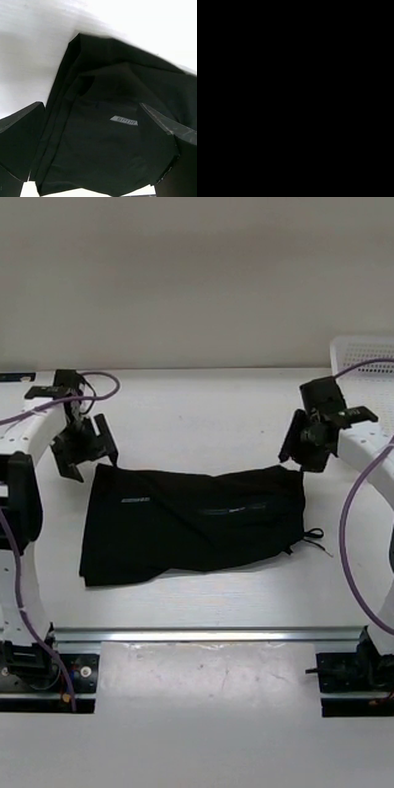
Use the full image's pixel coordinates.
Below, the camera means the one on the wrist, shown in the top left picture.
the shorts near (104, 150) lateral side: Right.
